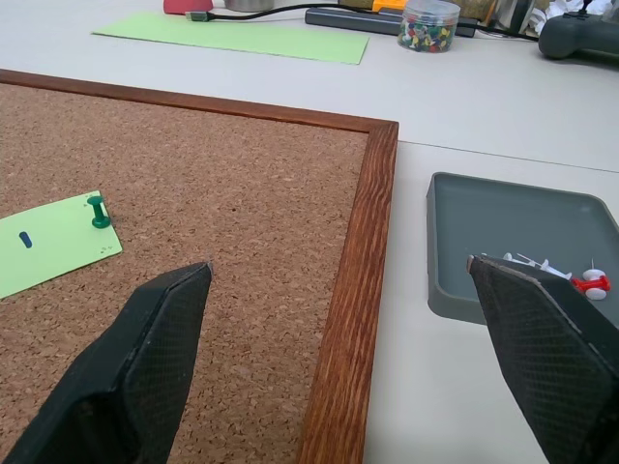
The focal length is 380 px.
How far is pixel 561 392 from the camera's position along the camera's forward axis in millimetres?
65

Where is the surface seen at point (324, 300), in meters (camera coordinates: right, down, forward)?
(0.008, 0.026, 0.146)

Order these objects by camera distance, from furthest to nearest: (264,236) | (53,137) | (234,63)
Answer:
(234,63) > (53,137) > (264,236)

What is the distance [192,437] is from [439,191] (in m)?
0.170

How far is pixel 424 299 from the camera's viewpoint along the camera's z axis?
16.1 centimetres

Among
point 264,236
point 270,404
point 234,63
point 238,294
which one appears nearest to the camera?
point 270,404

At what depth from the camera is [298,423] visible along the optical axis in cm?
11.2

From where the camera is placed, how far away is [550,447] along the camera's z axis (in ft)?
0.225

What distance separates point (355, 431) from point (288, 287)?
0.058m

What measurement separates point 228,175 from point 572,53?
429 mm

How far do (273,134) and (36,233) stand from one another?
0.450ft

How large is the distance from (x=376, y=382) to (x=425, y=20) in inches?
15.94

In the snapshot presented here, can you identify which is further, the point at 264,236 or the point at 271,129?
the point at 271,129

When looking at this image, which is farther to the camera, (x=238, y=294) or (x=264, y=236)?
(x=264, y=236)

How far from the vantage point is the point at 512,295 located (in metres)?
0.081

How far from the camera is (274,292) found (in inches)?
5.82

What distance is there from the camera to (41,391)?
116mm

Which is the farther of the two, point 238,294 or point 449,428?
point 238,294

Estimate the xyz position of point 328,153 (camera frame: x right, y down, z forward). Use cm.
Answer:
(1.4, -4.7, 22.6)

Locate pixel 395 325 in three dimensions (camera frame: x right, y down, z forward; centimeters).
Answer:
(3.6, 3.7, 15.1)

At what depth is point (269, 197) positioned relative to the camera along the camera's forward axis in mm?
192

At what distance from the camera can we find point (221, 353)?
0.419 ft

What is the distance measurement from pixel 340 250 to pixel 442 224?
0.060 m
